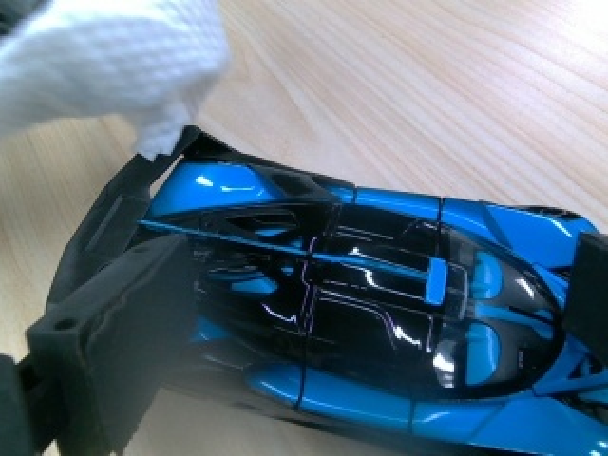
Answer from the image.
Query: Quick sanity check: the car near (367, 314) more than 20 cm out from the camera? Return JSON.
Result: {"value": false}
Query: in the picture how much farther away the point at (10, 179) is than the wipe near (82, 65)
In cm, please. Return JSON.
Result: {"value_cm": 7.5}
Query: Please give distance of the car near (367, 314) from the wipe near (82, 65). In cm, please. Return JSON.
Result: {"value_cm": 8.1}
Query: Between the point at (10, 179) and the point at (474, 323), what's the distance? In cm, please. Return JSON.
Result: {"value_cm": 17.4}
